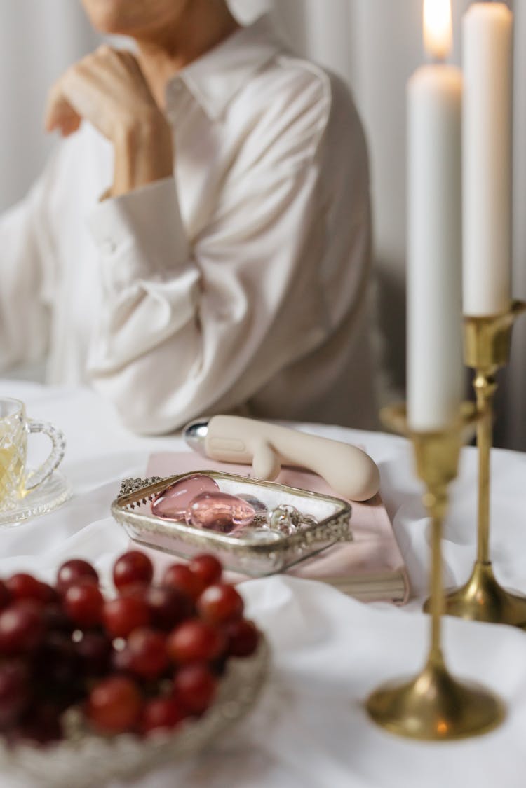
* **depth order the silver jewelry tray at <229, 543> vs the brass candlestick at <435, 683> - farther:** silver jewelry tray
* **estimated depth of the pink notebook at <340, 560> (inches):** 36.4
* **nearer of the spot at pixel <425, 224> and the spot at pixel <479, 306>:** spot at pixel <425, 224>
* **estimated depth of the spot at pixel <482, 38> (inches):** 32.8
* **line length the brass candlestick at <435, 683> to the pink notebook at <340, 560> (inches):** 6.7
